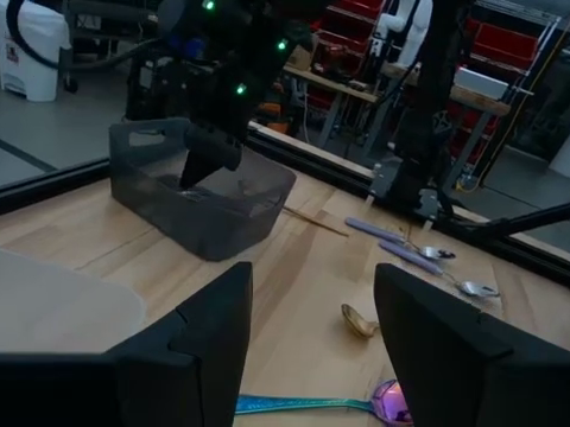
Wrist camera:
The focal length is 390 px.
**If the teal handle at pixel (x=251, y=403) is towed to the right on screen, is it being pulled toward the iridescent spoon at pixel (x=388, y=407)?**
yes

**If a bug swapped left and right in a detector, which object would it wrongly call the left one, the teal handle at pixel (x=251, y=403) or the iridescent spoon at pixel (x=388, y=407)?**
the iridescent spoon

